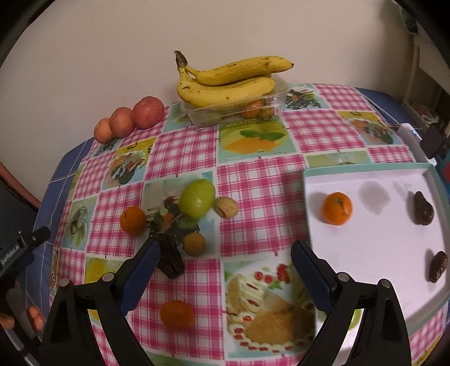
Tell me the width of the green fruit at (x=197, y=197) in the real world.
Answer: 3.6 centimeters
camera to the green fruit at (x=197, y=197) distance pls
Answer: 18.6 centimeters
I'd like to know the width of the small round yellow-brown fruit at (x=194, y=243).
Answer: 2.4 centimeters
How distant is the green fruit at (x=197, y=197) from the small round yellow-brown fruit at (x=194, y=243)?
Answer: 4.9 centimeters
